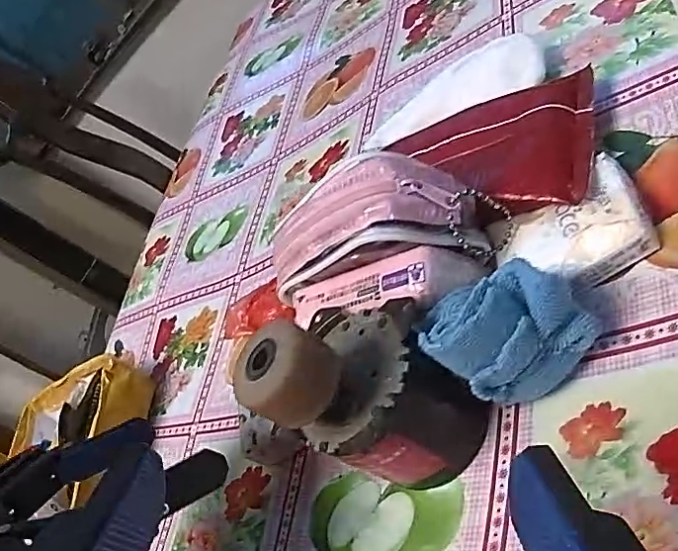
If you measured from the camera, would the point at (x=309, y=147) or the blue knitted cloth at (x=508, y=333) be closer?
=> The blue knitted cloth at (x=508, y=333)
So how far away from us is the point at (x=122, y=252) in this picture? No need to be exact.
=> Approximately 214 centimetres
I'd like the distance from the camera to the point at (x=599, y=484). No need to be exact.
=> Approximately 18 centimetres
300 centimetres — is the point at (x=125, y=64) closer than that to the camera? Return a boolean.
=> True
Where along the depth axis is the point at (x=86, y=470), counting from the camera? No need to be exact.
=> Approximately 29 centimetres
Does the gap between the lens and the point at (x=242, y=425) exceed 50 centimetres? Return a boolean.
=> False
